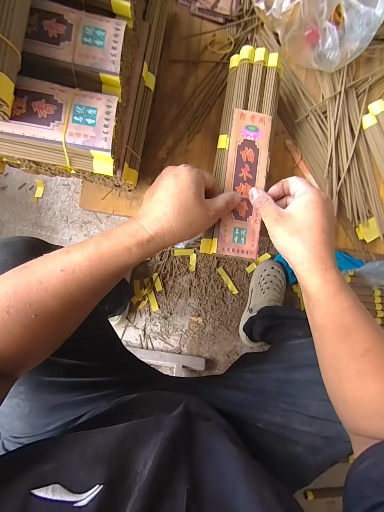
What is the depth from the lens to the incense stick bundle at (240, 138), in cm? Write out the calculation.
Edge pixels: (256, 47), (227, 256)
Actual size parallel to the image plane ≈ 31.1 cm
Size in pixels = sqrt((256 - 227)^2 + (256 - 47)^2) = 211 px
Focal length ≈ 230 px
Distance from the camera = focal length * actual size / size in pixels = 230 * 31.1 / 211 = 33.9 cm
